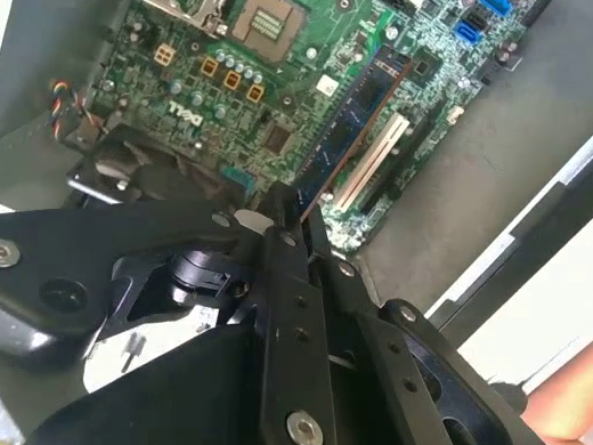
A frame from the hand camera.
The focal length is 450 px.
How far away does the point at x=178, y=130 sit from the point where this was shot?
Around 34 centimetres.
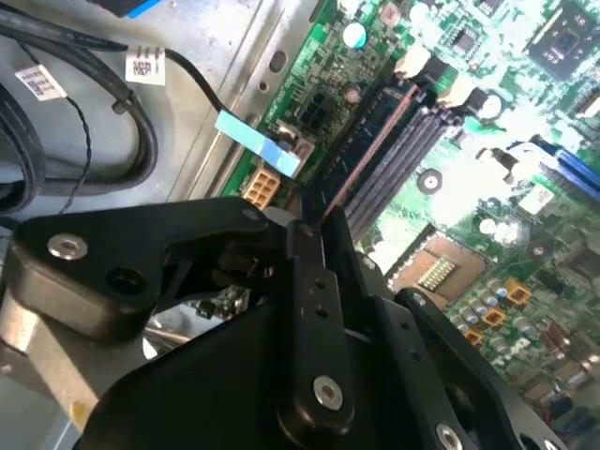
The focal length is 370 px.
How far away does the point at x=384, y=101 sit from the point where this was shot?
Around 13 centimetres.
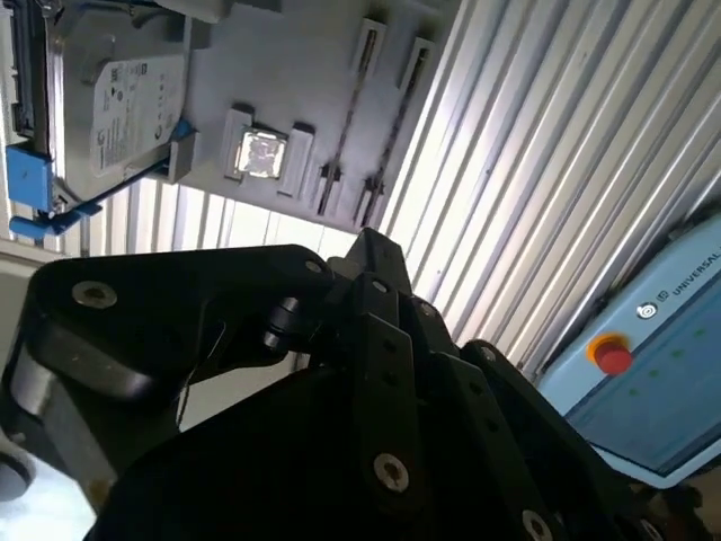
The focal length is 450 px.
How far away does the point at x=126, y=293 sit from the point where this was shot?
Around 8 centimetres.
